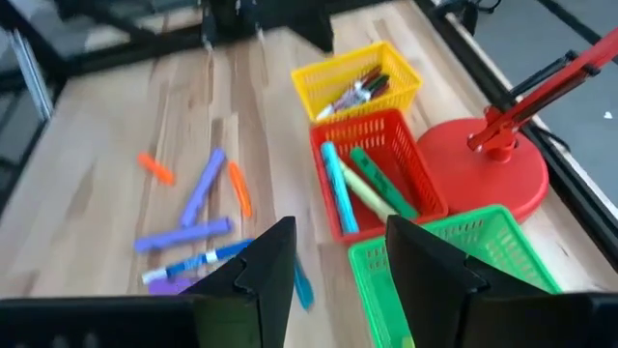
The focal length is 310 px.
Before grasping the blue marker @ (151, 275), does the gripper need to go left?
Yes.
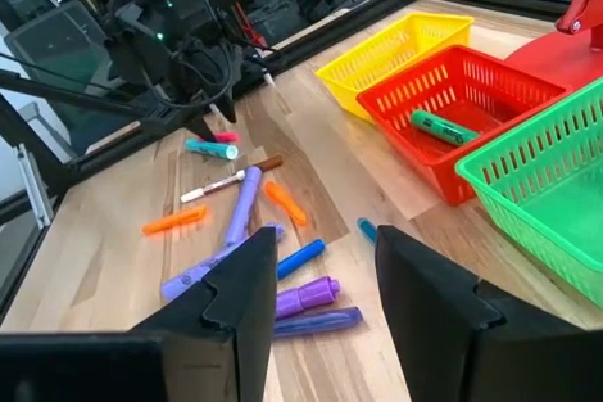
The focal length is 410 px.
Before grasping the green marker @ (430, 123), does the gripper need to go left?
No.
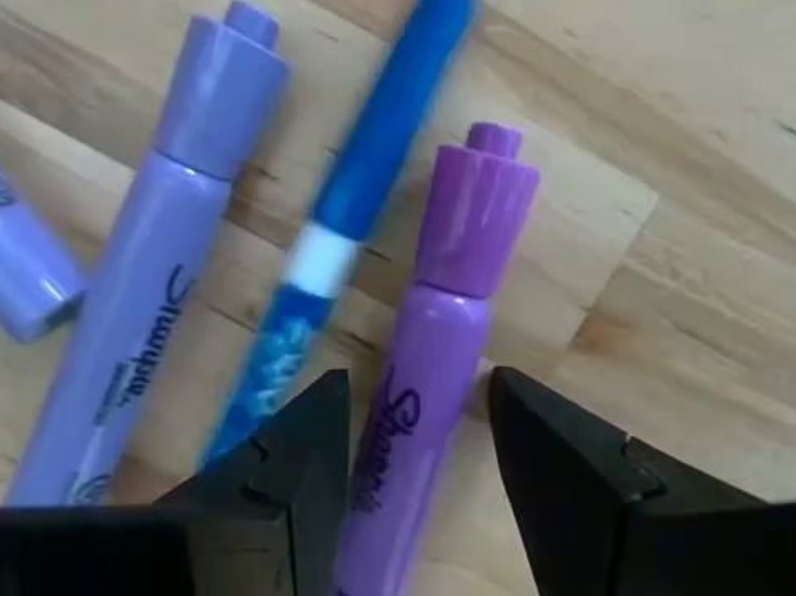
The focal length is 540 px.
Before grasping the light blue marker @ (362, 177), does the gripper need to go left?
Yes.
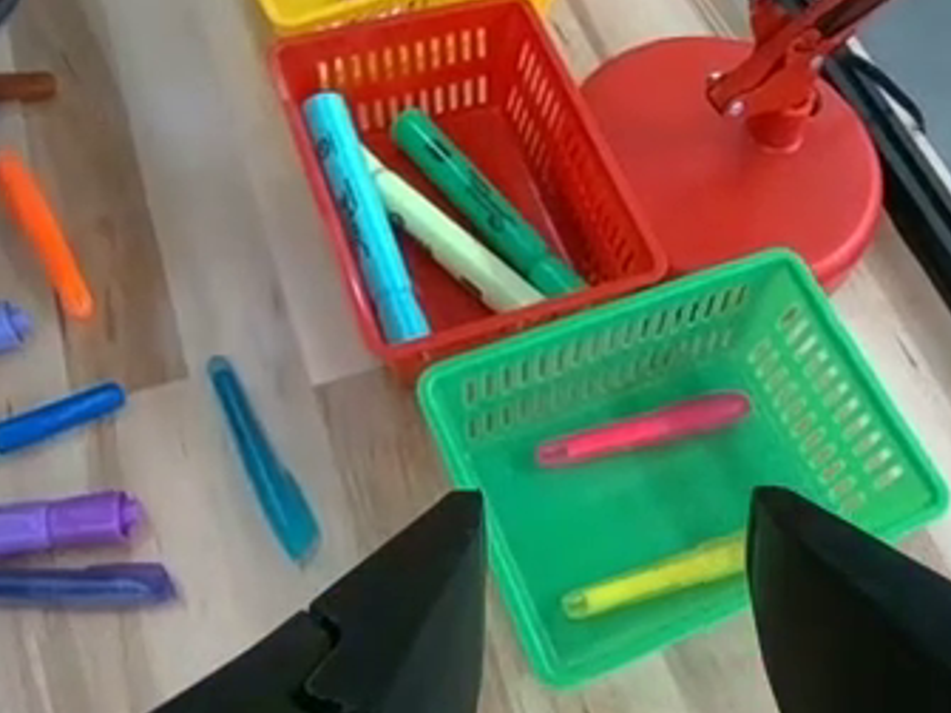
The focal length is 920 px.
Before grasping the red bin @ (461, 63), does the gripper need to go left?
Yes.
